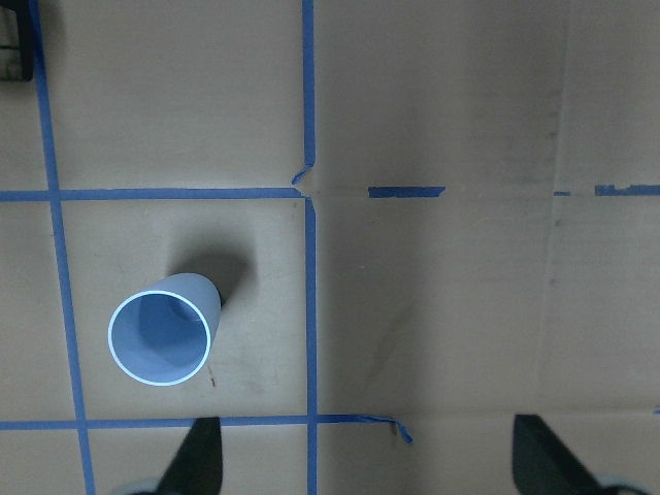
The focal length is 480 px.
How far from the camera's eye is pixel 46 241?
0.456 m

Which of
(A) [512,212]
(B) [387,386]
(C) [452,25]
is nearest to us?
(C) [452,25]

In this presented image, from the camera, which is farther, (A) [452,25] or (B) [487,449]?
(B) [487,449]

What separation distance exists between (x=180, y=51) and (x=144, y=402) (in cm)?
34.9

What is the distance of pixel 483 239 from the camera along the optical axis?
1.545 ft

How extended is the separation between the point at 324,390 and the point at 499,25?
15.39 inches

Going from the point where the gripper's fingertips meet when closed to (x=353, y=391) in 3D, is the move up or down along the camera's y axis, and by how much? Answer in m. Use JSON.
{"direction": "down", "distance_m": 0.093}

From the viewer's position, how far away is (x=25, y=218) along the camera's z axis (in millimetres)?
450

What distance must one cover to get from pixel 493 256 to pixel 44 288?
44.2 cm

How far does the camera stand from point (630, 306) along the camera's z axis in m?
0.491

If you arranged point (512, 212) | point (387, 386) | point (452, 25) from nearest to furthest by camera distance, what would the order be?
1. point (452, 25)
2. point (512, 212)
3. point (387, 386)

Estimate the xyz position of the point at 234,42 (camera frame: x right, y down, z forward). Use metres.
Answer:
(-0.089, -0.182, 0.425)

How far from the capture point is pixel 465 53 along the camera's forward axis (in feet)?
1.424

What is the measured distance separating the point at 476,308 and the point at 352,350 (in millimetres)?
134

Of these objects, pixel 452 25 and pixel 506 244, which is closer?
pixel 452 25

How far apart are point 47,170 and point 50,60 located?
98 mm

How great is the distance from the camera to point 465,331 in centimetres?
49.0

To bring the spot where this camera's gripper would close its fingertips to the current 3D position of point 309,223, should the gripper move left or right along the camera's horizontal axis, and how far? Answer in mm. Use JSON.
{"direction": "left", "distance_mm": 36}

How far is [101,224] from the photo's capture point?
1.492 feet

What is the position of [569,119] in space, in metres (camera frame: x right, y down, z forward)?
(0.222, -0.121, 0.449)

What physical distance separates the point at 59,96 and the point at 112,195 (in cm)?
9.8

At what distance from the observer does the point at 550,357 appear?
50.0 cm

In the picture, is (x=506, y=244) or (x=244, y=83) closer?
(x=244, y=83)

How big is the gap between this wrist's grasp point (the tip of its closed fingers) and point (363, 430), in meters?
0.376

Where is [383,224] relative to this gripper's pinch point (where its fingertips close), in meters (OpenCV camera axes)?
(0.035, -0.080, 0.304)

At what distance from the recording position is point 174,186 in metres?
0.450

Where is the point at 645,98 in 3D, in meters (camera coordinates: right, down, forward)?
(0.293, -0.140, 0.448)
